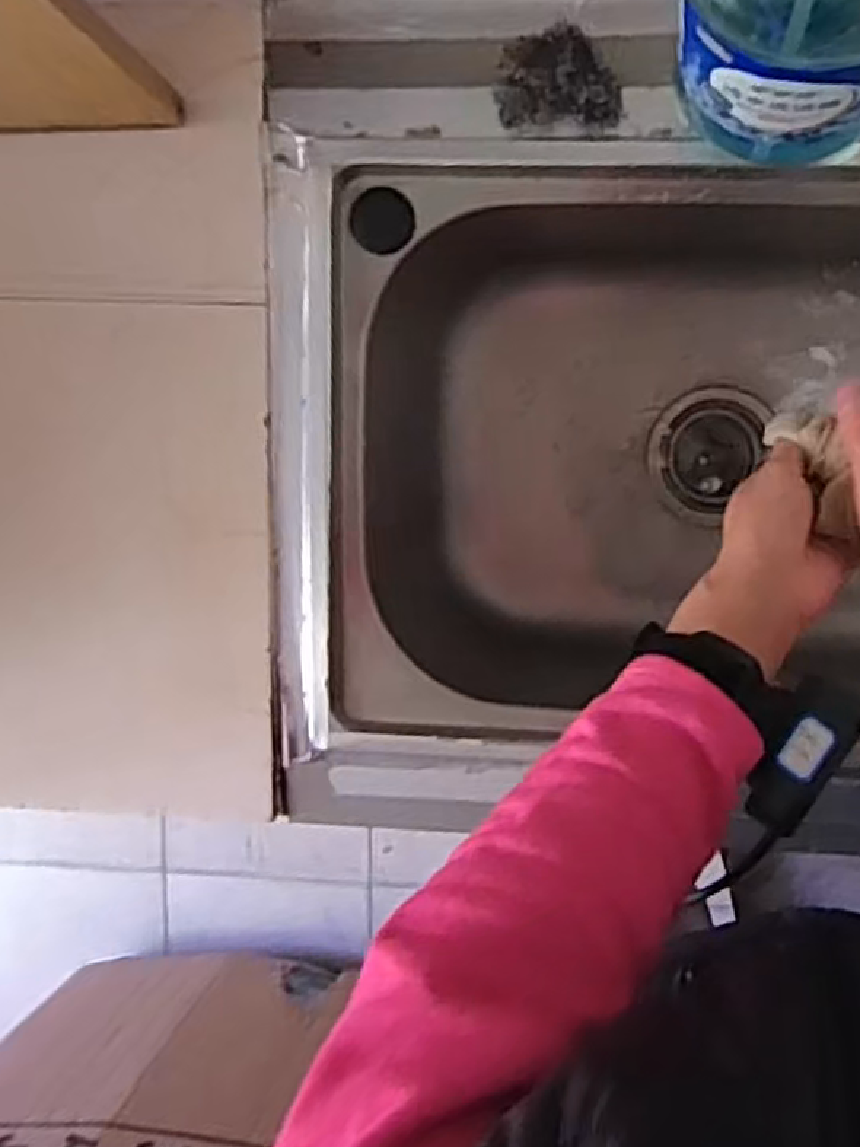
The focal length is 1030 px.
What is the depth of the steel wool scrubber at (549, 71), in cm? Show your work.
Endpoints: (492, 85), (623, 85)
Actual size ≈ 7.5 cm
Size in the image = 623 - 492 = 131 px
Depth = focal length * actual size / size in the image = 1030 * 7.5 / 131 = 59.0 cm
